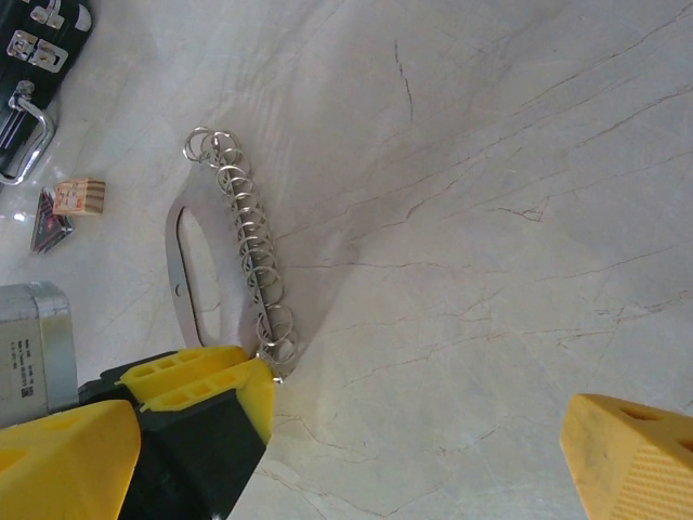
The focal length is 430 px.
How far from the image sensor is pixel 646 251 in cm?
14.9

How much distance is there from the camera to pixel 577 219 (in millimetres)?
162

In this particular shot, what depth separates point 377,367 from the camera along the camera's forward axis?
0.666 feet

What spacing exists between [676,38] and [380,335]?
16.1cm

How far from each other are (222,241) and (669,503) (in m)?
0.25

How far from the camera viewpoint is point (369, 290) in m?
0.21

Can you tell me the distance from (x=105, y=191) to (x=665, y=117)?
1.238 ft

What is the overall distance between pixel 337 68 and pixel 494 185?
112mm

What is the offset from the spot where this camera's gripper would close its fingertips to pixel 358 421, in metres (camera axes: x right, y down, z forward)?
(0.007, 0.043, 0.113)

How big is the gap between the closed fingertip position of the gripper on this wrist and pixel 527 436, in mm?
106

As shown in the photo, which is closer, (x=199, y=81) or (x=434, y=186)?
(x=434, y=186)

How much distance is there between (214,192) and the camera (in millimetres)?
280

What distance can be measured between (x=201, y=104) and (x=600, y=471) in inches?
11.81

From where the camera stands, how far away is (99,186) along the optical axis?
356 millimetres

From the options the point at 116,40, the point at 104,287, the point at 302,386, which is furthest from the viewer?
the point at 116,40

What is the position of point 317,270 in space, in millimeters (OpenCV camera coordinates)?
(-13, 5, 227)

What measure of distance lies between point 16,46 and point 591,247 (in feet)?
1.55

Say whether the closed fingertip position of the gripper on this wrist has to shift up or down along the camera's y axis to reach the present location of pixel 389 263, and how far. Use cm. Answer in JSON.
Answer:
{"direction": "up", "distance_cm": 3.4}

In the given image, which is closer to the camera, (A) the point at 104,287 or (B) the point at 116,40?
(A) the point at 104,287

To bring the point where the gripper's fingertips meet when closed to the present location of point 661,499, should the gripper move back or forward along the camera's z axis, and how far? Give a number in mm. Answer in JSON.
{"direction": "back", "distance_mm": 26}

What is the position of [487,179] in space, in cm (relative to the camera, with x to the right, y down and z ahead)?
(6.3, -3.5, 18.2)

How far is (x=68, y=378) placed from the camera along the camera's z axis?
0.494 feet

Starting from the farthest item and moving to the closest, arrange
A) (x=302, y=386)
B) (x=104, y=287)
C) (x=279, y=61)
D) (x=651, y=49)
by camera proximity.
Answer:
1. (x=104, y=287)
2. (x=279, y=61)
3. (x=302, y=386)
4. (x=651, y=49)

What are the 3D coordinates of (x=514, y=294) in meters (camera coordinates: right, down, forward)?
(0.070, 0.013, 0.172)

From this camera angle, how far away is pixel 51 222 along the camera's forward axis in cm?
39.2

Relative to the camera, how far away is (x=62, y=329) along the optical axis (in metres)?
0.15

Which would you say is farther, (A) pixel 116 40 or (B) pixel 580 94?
(A) pixel 116 40
